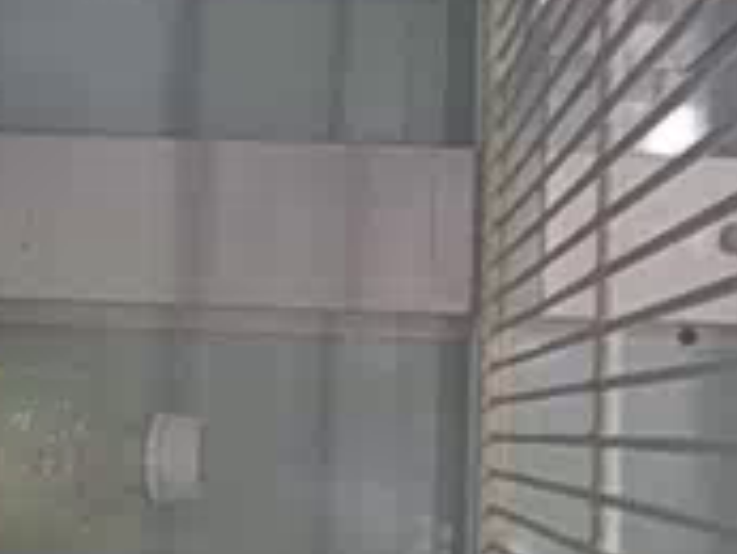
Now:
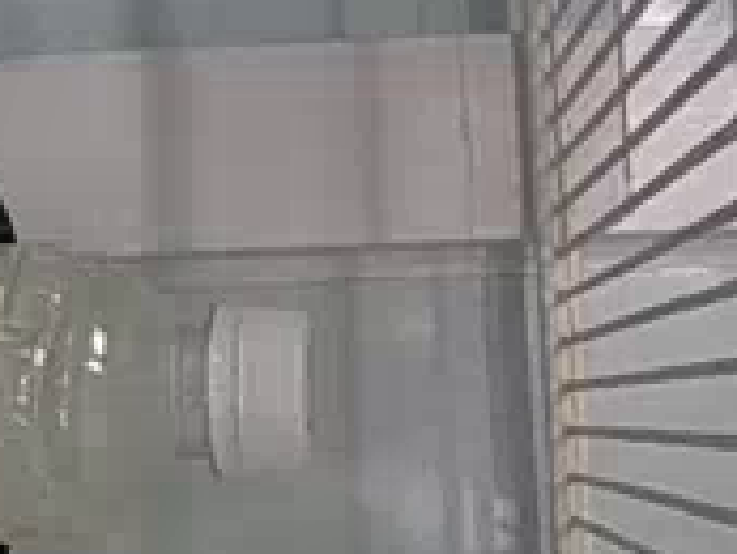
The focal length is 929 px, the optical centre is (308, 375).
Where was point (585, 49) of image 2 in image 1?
[525, 175]
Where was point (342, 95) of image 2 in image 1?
[336, 188]
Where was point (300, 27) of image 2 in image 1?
[306, 128]
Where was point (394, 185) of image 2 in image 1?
[371, 263]
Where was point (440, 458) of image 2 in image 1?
[392, 485]
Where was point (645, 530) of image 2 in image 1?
out of view
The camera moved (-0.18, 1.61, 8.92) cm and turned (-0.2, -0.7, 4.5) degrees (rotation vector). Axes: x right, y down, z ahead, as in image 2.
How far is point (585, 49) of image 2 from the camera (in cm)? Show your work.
In image 1: (525, 175)
Lens distortion: small
With the camera's turn undone = (525, 175) rotated by (0.2, 0.7, -4.5) degrees = (521, 154)
Disparity in y = 154 - 49 = 105 px
Pixels from centre = 154 - 375 = -221 px
Depth = (focal length × move down - pixels from centre × move ahead) / disparity = (929 × 1.61 - (-221) × 8.92) / 105 = (1495.69 - (-1971.32)) / 105 = 3467.01 / 105 = 33.0 cm
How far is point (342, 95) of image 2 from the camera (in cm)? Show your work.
In image 1: (336, 188)
Lens distortion: small
With the camera's turn undone = (336, 188) rotated by (0.2, 0.7, -4.5) degrees = (332, 182)
Disparity in y = 182 - 95 = 87 px
Pixels from centre = 182 - 375 = -193 px
Depth = (focal length × move down - pixels from centre × move ahead) / disparity = (929 × 1.61 - (-193) × 8.92) / 87 = (1495.69 - (-1721.56)) / 87 = 3217.25 / 87 = 37.0 cm
